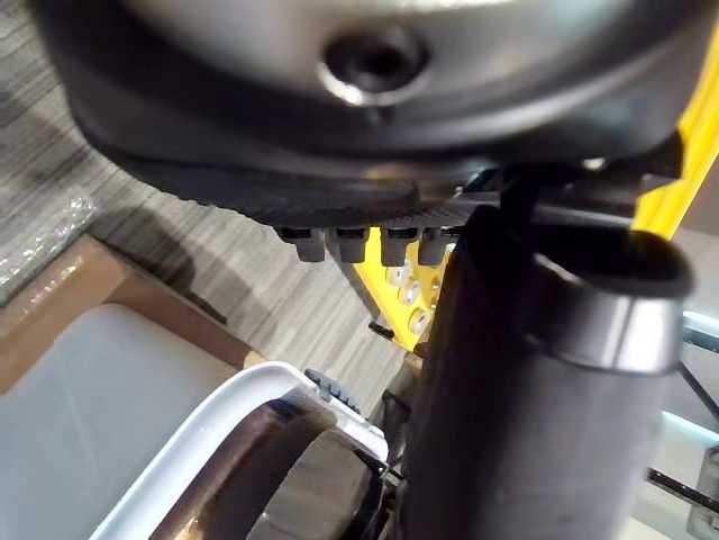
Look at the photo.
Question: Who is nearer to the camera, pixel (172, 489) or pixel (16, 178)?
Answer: pixel (172, 489)

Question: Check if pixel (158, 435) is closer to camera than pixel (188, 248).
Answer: yes

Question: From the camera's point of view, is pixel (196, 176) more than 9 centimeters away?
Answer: no

